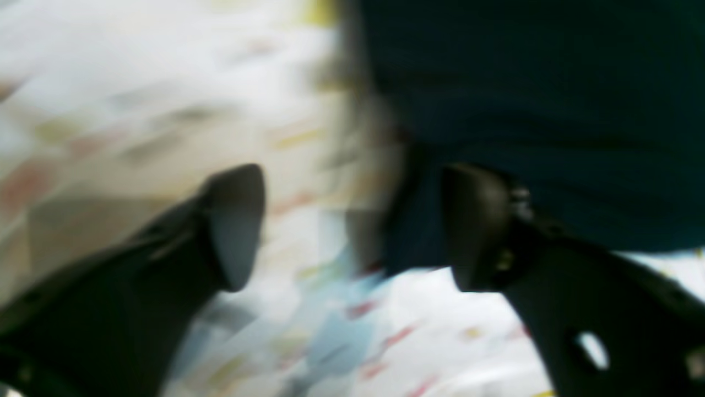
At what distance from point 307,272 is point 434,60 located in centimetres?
9.9

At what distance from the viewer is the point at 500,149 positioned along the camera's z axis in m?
0.131

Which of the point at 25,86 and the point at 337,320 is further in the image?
the point at 337,320

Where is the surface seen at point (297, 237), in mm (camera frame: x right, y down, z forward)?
(-25, 15, 125)

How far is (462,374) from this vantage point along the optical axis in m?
0.165

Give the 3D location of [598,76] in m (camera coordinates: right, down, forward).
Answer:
(0.114, -0.059, 0.140)

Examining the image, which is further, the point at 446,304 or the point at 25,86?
the point at 446,304

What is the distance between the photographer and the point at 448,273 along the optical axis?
0.492 feet

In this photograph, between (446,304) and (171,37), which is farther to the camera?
(446,304)

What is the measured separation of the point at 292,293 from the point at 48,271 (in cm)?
8.5

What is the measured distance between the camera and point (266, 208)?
0.385 ft

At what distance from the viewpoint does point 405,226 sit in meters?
0.134

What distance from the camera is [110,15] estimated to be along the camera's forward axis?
3.60 inches

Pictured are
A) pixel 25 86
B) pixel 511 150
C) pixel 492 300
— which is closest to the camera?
pixel 25 86

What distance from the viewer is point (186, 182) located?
10.9cm

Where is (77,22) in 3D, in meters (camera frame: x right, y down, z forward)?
(-0.086, -0.055, 0.089)

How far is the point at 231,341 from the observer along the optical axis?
0.414 ft

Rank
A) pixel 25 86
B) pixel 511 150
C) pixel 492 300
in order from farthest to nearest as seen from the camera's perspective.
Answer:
pixel 492 300
pixel 511 150
pixel 25 86

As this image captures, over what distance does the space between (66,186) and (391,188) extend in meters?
0.117

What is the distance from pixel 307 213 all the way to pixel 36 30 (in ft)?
0.332

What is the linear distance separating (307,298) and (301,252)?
2.2cm

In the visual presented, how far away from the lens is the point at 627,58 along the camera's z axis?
0.153 meters
